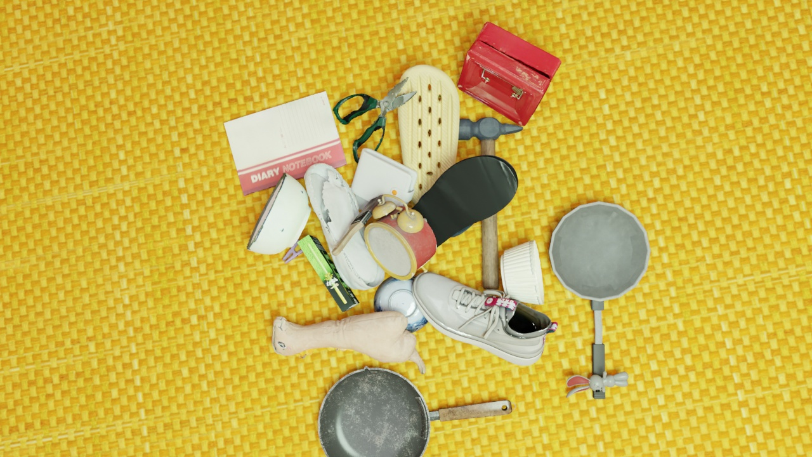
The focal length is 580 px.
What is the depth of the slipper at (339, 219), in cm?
106.3
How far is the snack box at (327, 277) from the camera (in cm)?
106.3
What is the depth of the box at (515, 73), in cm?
105.6
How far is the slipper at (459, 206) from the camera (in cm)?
103.2
